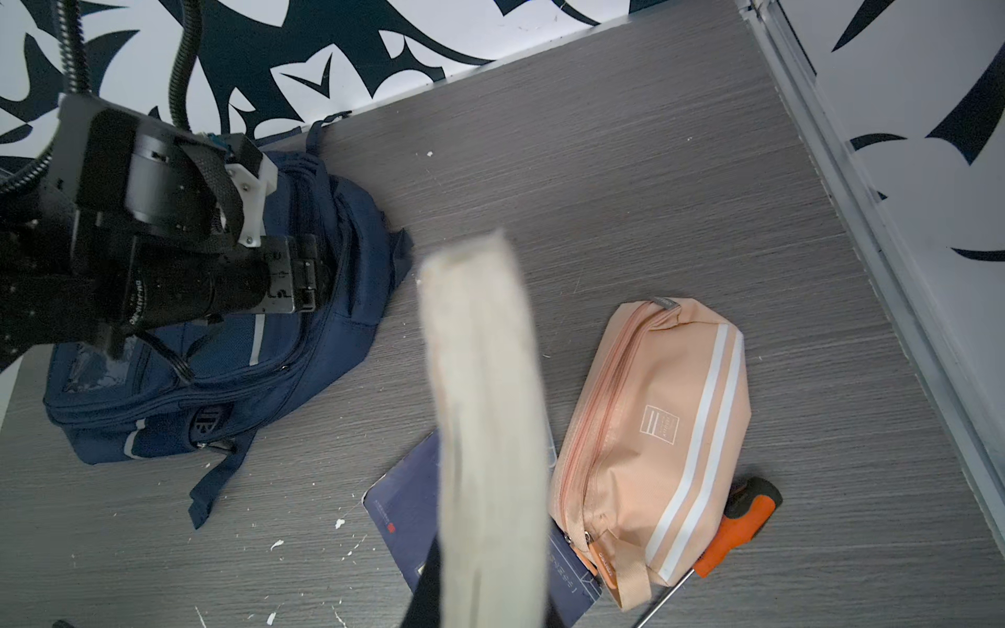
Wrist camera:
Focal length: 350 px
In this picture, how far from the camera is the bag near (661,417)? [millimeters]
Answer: 284 mm
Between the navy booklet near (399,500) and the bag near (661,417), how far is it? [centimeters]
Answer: 24.2 cm
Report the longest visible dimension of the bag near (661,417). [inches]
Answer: 8.7 in
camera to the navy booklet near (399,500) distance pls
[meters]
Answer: 0.331 m
